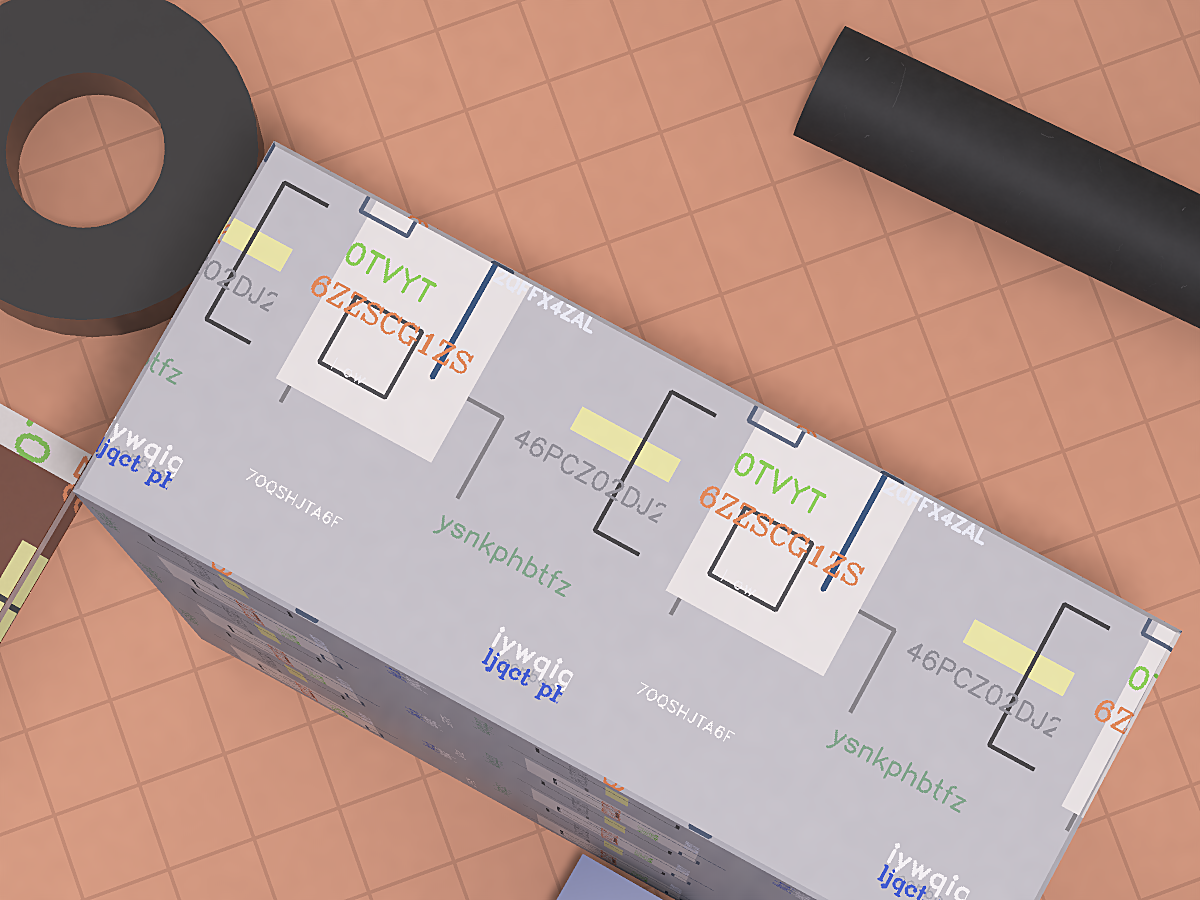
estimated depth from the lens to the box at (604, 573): 24.9 inches
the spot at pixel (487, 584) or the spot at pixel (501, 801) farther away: the spot at pixel (501, 801)
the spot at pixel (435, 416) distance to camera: 25.0 inches
